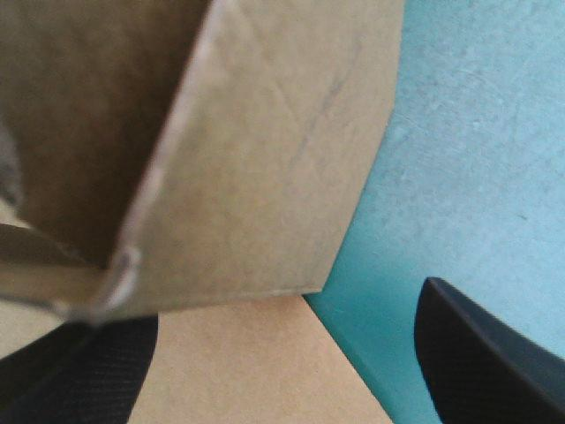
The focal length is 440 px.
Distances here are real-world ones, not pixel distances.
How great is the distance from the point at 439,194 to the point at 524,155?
4.4 centimetres

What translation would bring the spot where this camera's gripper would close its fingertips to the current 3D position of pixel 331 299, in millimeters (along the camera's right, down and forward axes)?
(24, 22, 98)

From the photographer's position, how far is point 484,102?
21.9 centimetres

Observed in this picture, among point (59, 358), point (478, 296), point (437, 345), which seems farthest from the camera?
point (478, 296)

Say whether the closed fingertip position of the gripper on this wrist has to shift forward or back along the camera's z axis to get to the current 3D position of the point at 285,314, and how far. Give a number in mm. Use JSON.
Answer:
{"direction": "forward", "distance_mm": 100}

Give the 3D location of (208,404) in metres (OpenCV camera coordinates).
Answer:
(-0.037, 0.108, 0.223)

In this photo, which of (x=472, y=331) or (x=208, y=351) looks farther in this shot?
(x=208, y=351)

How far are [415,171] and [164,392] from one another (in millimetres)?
172

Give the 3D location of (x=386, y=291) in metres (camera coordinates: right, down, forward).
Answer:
(0.052, 0.049, 0.215)

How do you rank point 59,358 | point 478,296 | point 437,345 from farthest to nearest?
point 478,296 > point 437,345 > point 59,358

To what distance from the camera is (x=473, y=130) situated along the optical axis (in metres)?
0.219

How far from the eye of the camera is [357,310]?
21.7cm

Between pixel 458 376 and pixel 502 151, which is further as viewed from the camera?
pixel 502 151

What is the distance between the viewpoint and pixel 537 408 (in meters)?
0.068

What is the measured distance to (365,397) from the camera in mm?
209

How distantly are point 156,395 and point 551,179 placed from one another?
22.4cm

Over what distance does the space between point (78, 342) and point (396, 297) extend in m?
0.163

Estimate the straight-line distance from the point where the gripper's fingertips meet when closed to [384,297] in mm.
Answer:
107

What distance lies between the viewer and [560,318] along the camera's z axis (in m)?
0.199

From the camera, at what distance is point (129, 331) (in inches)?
4.05

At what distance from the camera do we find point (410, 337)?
0.689 feet

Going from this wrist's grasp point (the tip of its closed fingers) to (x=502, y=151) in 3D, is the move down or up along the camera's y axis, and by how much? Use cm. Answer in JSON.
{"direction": "up", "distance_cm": 5.2}

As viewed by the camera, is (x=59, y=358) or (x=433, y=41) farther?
(x=433, y=41)

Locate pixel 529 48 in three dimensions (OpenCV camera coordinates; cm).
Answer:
(12.3, -7.1, 21.9)

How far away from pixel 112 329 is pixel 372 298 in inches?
5.83

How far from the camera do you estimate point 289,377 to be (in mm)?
217
